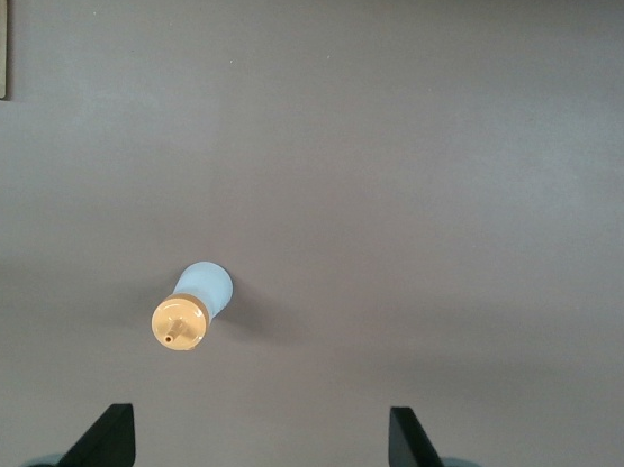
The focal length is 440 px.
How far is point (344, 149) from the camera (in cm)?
54.5
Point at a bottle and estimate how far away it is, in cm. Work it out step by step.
Position in the image: (182, 318)
Edges: (174, 292), (211, 319)
Size in pixels = sqrt((211 - 174)**2 + (319 - 292)**2) = 46 px
Physical size ~ 4.7 cm
Depth = focal length * physical size / size in pixels = 440 * 4.7 / 46 = 45.0 cm
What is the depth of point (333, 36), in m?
0.524
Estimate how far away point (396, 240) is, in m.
0.563
